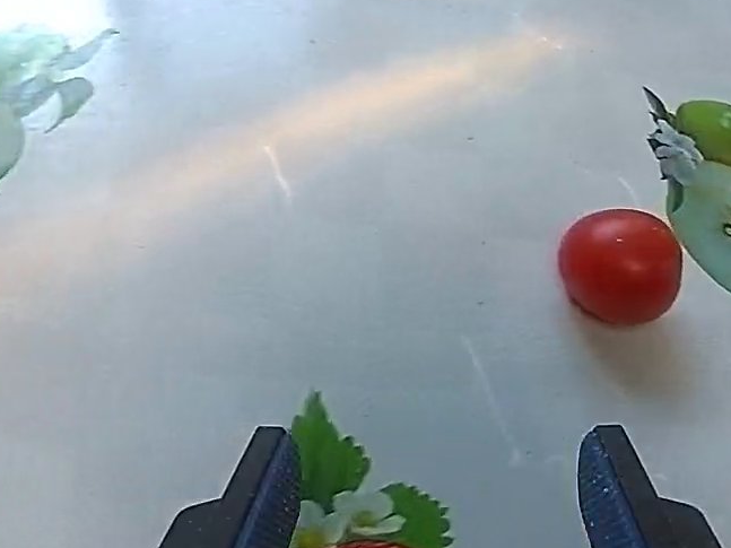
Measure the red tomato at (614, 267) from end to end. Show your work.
Real size ≈ 3.4 cm
Endpoints: (558, 267), (681, 267)
Apparent size = 681 - 558 = 123 px
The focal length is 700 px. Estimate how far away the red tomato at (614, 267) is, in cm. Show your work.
Depth = focal length * real size / apparent size = 700 * 3.4 / 123 = 19.3 cm
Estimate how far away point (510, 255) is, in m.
0.199
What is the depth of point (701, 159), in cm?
23.8
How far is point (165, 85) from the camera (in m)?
0.206
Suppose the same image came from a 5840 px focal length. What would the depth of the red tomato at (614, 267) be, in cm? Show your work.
Depth = focal length * real size / apparent size = 5840 * 3.4 / 123 = 161.4 cm
